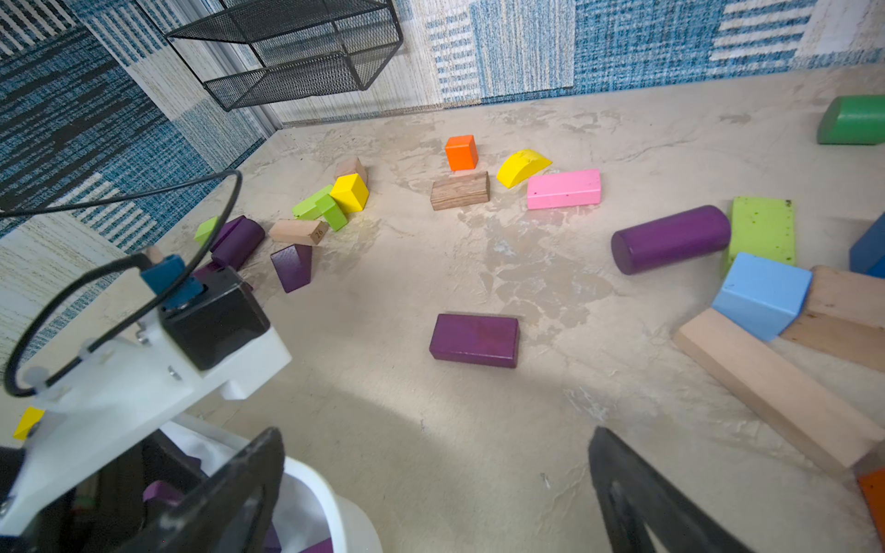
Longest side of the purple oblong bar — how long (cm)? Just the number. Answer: 6.0
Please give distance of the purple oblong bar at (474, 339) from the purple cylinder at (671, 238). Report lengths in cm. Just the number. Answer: 14.1
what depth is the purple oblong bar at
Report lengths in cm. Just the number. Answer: 21.4
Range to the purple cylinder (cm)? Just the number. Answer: 20.1
